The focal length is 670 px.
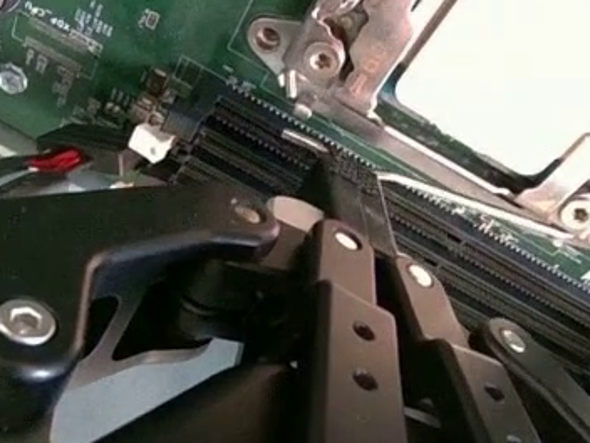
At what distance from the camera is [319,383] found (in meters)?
0.079

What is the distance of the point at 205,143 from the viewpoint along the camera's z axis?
164 millimetres

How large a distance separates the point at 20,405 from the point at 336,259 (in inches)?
2.33

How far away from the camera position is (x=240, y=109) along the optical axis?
15.6cm

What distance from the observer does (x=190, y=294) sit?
0.356 ft

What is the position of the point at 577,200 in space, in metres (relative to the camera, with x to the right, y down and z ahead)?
(0.064, -0.005, 0.150)

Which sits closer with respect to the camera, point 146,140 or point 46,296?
point 46,296

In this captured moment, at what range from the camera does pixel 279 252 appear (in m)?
0.118

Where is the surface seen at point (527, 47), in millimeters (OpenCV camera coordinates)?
(45, -34, 130)

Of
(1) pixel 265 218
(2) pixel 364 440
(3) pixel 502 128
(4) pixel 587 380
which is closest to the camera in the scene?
(2) pixel 364 440

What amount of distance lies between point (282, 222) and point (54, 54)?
0.261ft

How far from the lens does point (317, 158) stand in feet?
0.509

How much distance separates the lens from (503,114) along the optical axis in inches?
5.50

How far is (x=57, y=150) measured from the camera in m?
0.153

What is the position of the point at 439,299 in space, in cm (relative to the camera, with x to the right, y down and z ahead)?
(2.7, 1.5, 12.3)

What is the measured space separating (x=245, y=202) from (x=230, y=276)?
0.052ft

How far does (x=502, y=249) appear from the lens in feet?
0.557

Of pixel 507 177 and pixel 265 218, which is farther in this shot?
pixel 507 177

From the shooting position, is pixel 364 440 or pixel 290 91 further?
pixel 290 91

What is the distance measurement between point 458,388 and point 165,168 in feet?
0.311

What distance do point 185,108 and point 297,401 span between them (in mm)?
82

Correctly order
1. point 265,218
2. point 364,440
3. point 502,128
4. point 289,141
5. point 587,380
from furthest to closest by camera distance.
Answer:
point 587,380 → point 289,141 → point 502,128 → point 265,218 → point 364,440

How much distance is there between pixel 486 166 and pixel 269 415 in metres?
0.094
